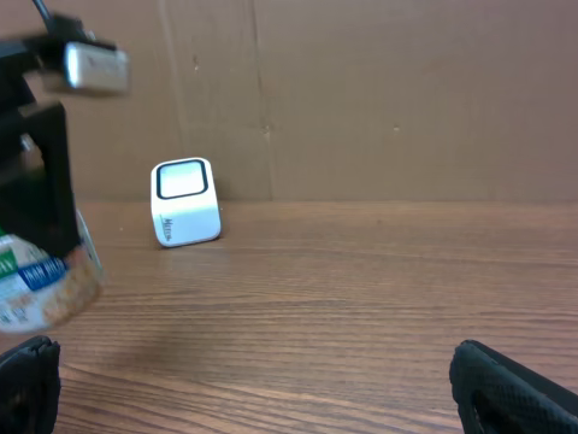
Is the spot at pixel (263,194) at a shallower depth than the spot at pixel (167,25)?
no
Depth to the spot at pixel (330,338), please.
about 358mm
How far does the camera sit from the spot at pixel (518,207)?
about 564mm
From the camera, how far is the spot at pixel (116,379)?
about 328mm
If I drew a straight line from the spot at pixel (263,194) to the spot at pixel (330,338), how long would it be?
about 347mm
